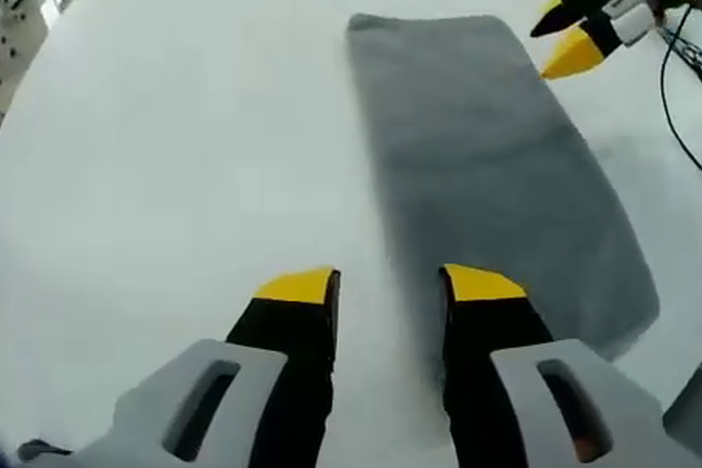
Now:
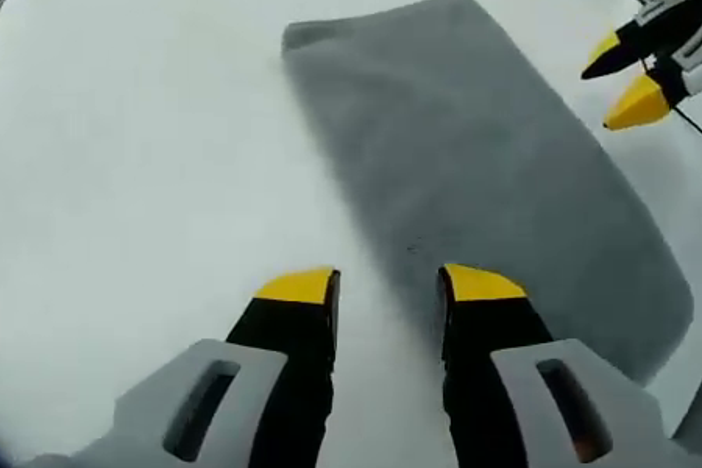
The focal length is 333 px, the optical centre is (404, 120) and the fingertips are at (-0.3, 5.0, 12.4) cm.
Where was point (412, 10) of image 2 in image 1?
[453, 22]
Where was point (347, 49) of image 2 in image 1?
[395, 40]
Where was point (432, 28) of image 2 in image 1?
[466, 36]
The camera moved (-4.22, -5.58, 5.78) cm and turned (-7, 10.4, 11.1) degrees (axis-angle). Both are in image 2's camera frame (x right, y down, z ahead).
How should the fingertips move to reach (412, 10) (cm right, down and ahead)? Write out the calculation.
In image 1: (453, 22)
Lens distortion: small
Corrected for the turn = (453, 22) rotated by (7, -10.4, -11.1) degrees = (369, -25)
Parallax in x = 369 - 412 = -43 px
Pixels from centre = 369 - 404 = -35 px
Depth = (focal length * move right - pixels from centre * move ahead) / parallax = (333 * (-4.22) - (-35) * 5.78) / (-43) = (-1405.26 - (-202.3)) / (-43) = -1202.96 / (-43) = 28.0 cm
Right of the camera: about 0.8 cm
Down from the camera: about -9.7 cm
Offset = (right, down, depth) - fingertips = (0.8, -9.7, 28.0) - (-0.3, 5.0, 12.4) = (1.1, -14.7, 15.6) cm
If I closed now, would that point be between the fingertips? no
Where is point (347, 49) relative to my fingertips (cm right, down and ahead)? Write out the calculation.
In image 1: (395, 40)
Lens distortion: small
Corrected for the turn = (395, 40) rotated by (7, -10.4, -11.1) degrees = (312, 2)
Parallax in y = 2 - 49 = -47 px
Pixels from centre = 2 - 120 = -118 px
Depth = (focal length * move down - pixels from centre * move ahead) / parallax = (333 * (-5.58) - (-118) * 5.78) / (-47) = (-1858.14 - (-682.04)) / (-47) = -1176.1 / (-47) = 25.0 cm
Right of the camera: about -4.4 cm
Down from the camera: about -5.5 cm
Offset = (right, down, depth) - fingertips = (-4.4, -5.5, 25.0) - (-0.3, 5.0, 12.4) = (-4.1, -10.5, 12.6) cm
If I closed now, would that point be between the fingertips? no
